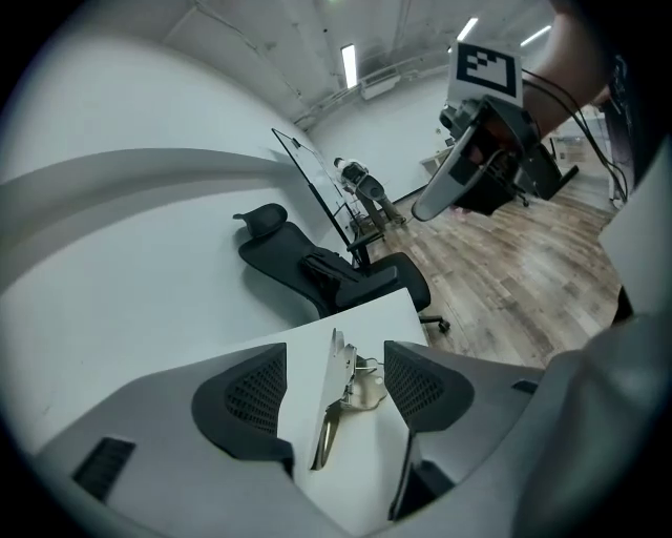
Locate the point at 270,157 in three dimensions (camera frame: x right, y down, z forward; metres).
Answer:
(-0.563, -0.934, 1.124)

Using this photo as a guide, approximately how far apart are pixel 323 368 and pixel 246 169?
4.461 feet

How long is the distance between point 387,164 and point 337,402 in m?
5.005

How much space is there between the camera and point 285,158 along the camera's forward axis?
4.641 feet

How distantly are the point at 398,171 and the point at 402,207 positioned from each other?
122.3cm

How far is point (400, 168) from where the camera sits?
3.848 metres

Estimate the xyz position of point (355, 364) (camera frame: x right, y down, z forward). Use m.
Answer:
(0.020, 0.107, 0.159)

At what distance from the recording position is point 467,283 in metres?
1.029

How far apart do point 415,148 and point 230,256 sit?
5085 millimetres

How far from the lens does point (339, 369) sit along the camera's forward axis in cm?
16.5

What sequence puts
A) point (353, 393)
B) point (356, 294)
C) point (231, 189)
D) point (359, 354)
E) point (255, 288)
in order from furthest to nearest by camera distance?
1. point (231, 189)
2. point (255, 288)
3. point (356, 294)
4. point (359, 354)
5. point (353, 393)

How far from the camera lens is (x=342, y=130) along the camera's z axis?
369.2 cm

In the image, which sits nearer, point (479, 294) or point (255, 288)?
point (255, 288)

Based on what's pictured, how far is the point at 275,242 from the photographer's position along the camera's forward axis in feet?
2.681

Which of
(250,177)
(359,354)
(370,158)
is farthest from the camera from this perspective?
(370,158)

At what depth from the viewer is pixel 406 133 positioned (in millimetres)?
3403

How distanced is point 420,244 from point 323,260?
5.138 feet

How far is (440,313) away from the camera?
997mm

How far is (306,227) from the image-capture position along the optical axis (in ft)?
5.083

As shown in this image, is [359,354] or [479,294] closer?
[359,354]

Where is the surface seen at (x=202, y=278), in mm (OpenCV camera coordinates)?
(-527, 45, 511)

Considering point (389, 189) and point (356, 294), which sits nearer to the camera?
point (356, 294)

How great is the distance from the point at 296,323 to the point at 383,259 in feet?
2.350
